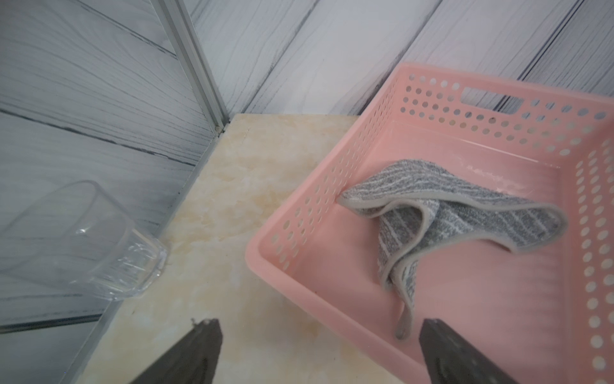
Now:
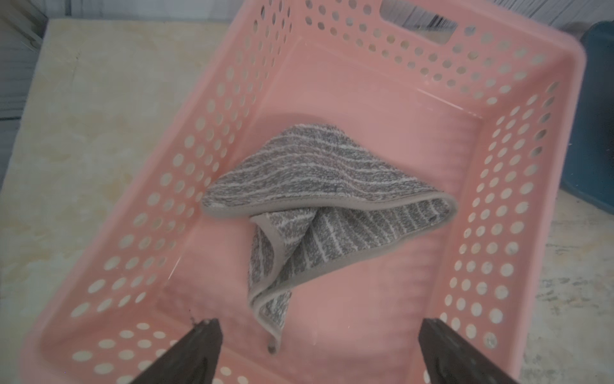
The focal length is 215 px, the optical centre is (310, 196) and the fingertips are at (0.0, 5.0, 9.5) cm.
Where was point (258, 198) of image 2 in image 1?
[388, 195]
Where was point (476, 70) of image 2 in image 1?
[545, 129]
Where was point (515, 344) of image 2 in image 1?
out of view
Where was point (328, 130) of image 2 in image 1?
[430, 163]
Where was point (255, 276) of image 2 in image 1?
[393, 248]
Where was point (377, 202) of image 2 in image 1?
[489, 205]
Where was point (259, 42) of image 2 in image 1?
[377, 118]
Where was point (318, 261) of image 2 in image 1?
[454, 233]
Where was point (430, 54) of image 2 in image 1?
[502, 121]
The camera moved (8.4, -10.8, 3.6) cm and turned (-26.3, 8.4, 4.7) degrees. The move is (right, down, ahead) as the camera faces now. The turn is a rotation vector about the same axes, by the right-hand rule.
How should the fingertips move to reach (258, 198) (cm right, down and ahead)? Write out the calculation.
In image 1: (388, 195)
Lens distortion: small
Without the rotation = (388, 195) rotated by (26.3, -8.4, -4.7) degrees = (356, 85)
Parallax in y = 85 − 198 = -113 px
Pixels from centre = 85 − 196 = -111 px
Depth = (focal length × move down − pixels from centre × move ahead) ÷ parallax = (215 × (-10.8) − (-111) × 3.6) ÷ (-113) = (-2322 − (-399.6)) ÷ (-113) = -1922.4 ÷ (-113) = 17.0 cm
Right of the camera = (x − centre x) × depth ÷ focal length = (258 − 310) × 17.0 ÷ 215 = -4.1 cm
Down from the camera = (y − centre y) × depth ÷ focal length = (198 − 196) × 17.0 ÷ 215 = 0.2 cm
Offset = (right, down, depth) − fingertips = (-4.1, 0.2, 17.0) − (0.0, 5.0, 9.5) = (-4.1, -4.8, 7.5) cm
Between the fingers? no
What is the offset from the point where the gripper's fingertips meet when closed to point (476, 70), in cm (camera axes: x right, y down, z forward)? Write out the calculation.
In image 1: (545, 129)
Lens distortion: small
Without the rotation = (545, 129) rotated by (26.3, -8.4, -4.7) degrees = (531, -8)
Parallax in y = -8 − 70 = -78 px
Pixels from centre = -8 − 196 = -204 px
Depth = (focal length × move down − pixels from centre × move ahead) ÷ parallax = (215 × (-10.8) − (-204) × 3.6) ÷ (-78) = (-2322 − (-734.4)) ÷ (-78) = -1587.6 ÷ (-78) = 20.4 cm
Right of the camera ≈ 15.8 cm
Down from the camera ≈ -11.3 cm
Offset = (right, down, depth) − fingertips = (15.8, -11.3, 20.4) − (0.0, 5.0, 9.5) = (15.8, -16.3, 10.9) cm
Between the fingers? no
